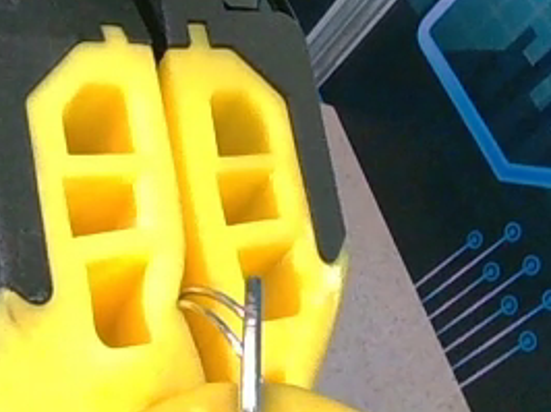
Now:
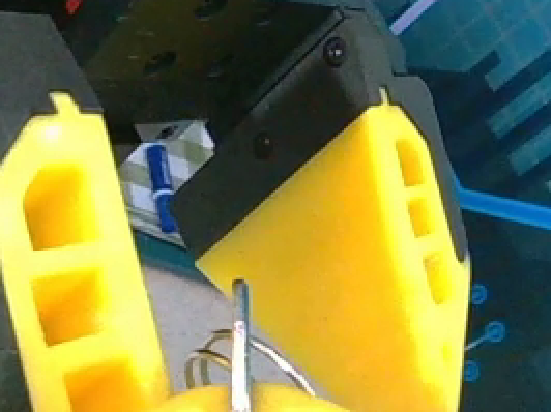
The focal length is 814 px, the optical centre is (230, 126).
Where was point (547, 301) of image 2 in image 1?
out of view
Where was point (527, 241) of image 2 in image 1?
out of view
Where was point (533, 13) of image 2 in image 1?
out of view
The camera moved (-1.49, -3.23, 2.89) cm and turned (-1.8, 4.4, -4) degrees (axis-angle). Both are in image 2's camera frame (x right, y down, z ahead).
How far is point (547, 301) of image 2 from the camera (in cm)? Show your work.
Same point in image 1: out of view, so can't triangulate
Estimated depth ≈ 68.1 cm
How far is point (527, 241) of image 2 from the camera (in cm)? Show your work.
Same point in image 1: out of view, so can't triangulate
Estimated depth ≈ 71.0 cm
